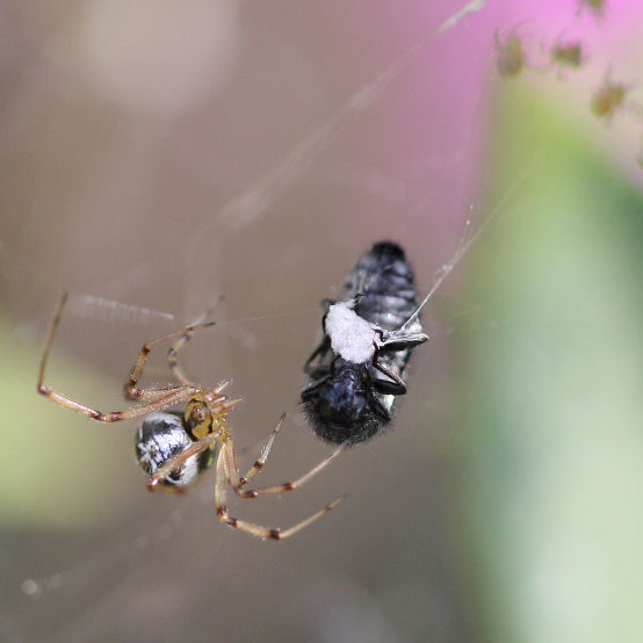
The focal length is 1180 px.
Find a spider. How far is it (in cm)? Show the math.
Position in the image: (188, 432)
Edge pixels: (49, 330), (306, 525)
Size in the image = sqrt((306 - 49)**2 + (525 - 330)**2) = 323 px
True size ~ 1.2 cm
Distance = focal length * true size / size in the image = 1180 * 1.2 / 323 = 4.4 cm
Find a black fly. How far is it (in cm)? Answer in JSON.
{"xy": [362, 348], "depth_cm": 3.8}
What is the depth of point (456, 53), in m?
0.055
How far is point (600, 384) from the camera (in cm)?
4.4
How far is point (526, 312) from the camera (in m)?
0.046
